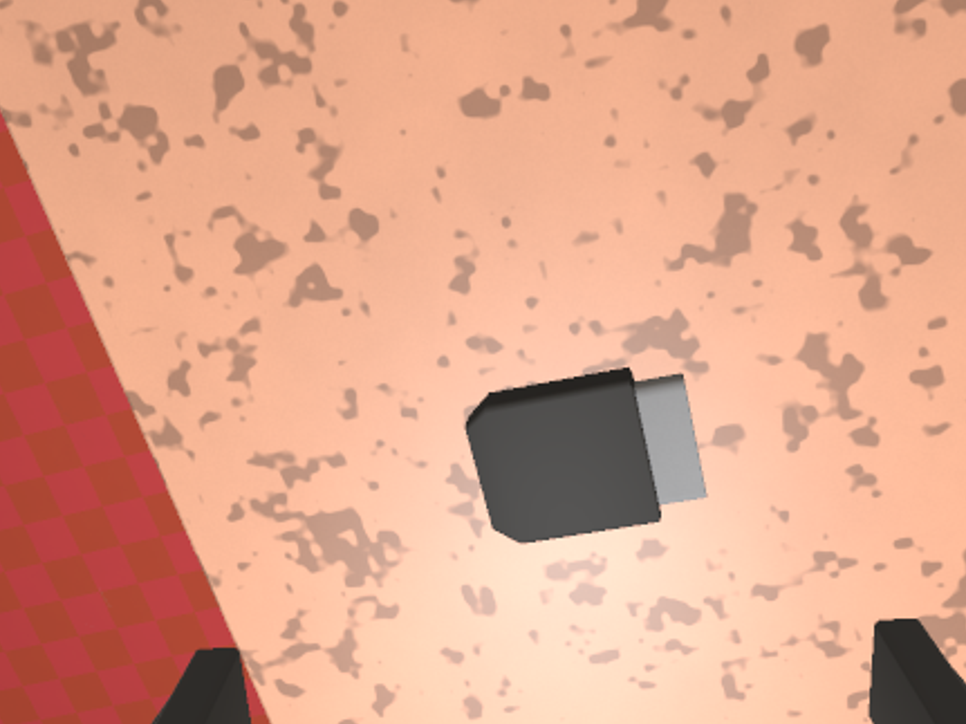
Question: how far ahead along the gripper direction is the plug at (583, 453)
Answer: 9 centimetres

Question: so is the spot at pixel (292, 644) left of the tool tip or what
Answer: Yep

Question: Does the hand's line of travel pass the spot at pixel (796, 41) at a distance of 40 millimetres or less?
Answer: Nope

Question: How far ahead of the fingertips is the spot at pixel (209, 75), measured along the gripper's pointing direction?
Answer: 10 centimetres

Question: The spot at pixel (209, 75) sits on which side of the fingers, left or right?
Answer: Left

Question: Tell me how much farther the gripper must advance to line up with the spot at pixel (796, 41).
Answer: 9 centimetres

